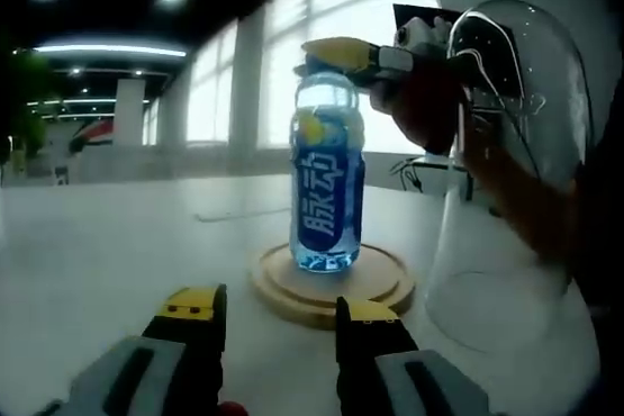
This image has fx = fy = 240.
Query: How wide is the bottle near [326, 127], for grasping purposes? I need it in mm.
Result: 63 millimeters
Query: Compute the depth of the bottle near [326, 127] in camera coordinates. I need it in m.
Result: 0.189 meters
